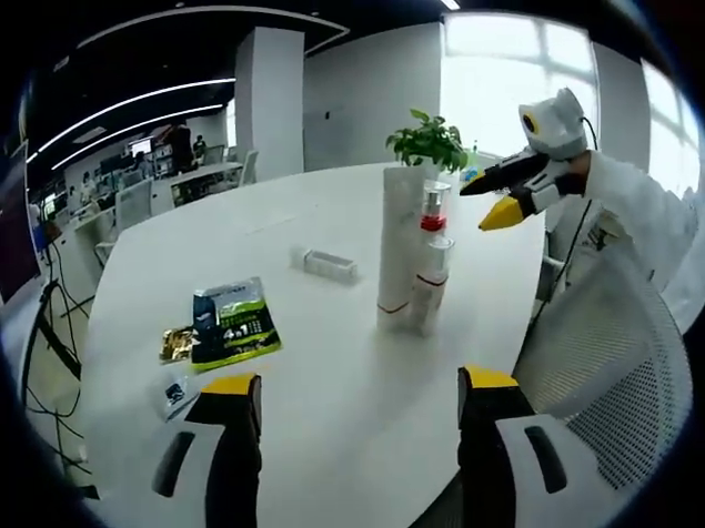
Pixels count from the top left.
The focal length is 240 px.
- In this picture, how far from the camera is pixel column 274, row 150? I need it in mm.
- 2692 mm
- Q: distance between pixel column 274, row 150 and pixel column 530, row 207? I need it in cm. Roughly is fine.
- 312 cm
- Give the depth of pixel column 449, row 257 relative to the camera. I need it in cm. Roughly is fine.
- 22 cm
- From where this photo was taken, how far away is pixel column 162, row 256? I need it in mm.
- 440 mm
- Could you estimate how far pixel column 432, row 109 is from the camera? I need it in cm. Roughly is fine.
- 212 cm
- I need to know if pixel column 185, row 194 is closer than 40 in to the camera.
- no
